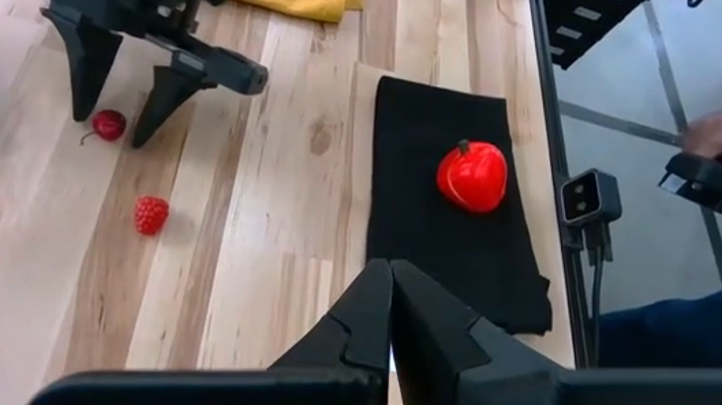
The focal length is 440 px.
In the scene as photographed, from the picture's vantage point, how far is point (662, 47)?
2.36 meters

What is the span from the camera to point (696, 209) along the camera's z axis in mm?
1900

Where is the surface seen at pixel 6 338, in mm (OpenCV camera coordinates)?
(-221, 85, 270)

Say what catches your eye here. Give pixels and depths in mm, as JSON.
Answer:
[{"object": "black cloth", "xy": [455, 251], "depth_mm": 378}, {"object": "big red fruit", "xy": [472, 176], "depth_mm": 373}]

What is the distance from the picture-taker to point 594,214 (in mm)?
406

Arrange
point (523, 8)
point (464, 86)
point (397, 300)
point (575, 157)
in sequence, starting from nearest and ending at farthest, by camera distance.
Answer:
point (397, 300)
point (464, 86)
point (523, 8)
point (575, 157)

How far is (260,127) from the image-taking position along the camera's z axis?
0.38 metres

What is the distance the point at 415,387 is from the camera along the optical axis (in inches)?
3.11

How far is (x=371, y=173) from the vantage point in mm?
401

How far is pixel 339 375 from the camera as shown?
0.03 metres

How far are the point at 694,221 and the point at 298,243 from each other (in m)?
2.10

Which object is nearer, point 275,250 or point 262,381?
point 262,381

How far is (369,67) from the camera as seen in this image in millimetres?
450

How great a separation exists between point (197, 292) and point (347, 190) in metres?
0.15

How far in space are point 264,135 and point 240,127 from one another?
0.068 ft

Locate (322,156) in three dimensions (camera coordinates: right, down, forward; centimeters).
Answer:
(-3.4, -4.1, 39.2)

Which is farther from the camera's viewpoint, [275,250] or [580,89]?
[580,89]

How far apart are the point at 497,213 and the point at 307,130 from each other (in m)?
0.19
